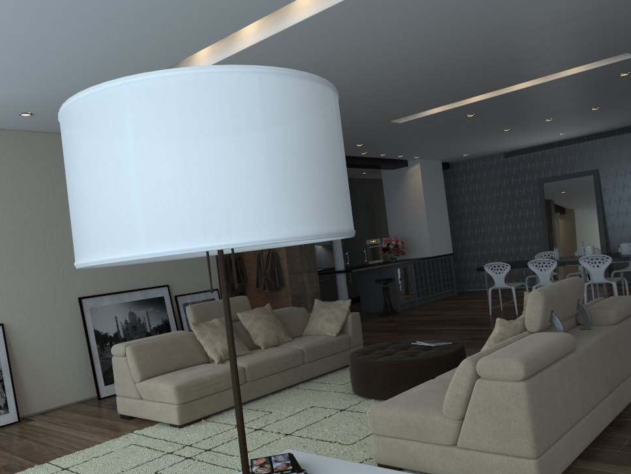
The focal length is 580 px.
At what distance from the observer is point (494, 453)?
9.69ft

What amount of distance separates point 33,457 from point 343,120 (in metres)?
5.23

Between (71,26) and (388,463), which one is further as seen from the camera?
(71,26)

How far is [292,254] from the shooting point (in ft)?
31.2

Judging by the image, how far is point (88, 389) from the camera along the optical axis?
6.46 metres

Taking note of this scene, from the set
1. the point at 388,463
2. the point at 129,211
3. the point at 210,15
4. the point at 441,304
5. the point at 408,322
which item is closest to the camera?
the point at 129,211

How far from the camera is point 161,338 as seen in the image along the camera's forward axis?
18.0 ft

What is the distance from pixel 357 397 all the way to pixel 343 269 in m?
5.63

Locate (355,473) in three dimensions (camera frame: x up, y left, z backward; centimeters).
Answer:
(-120, -20, -297)

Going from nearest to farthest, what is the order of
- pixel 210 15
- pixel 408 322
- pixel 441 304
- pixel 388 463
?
1. pixel 388 463
2. pixel 210 15
3. pixel 408 322
4. pixel 441 304

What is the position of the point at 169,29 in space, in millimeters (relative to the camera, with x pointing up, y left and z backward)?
(1453, 1024, -4092)

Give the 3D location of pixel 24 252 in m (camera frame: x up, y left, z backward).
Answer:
(-0.16, 3.07, -6.11)

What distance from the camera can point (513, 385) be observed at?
285cm

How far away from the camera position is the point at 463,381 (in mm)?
3018

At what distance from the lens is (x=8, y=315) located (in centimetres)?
592

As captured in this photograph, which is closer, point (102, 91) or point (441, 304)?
point (102, 91)

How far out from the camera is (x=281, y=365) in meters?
5.66

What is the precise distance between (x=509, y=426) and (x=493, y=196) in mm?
10875

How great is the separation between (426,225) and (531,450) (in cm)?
960

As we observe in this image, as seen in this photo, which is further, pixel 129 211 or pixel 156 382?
pixel 156 382

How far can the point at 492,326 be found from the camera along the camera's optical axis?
819 centimetres

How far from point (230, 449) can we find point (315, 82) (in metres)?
3.40

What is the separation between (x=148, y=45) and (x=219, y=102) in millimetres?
3509
